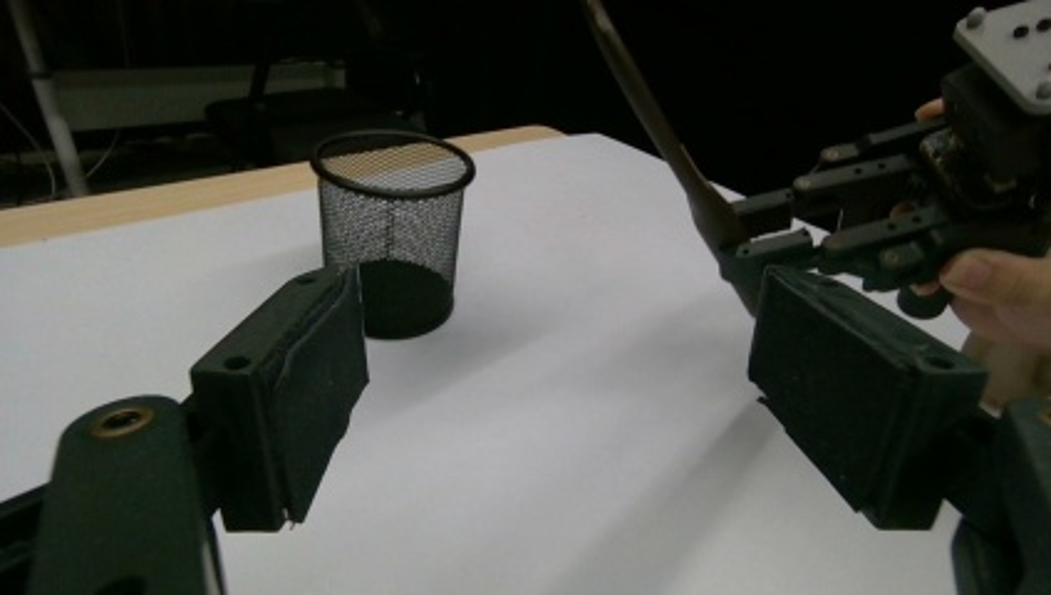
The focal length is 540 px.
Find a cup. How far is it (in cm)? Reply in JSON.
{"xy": [407, 234], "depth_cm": 28.9}
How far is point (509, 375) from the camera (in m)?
0.32
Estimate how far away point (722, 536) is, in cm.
25.2
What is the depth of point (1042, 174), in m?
0.21
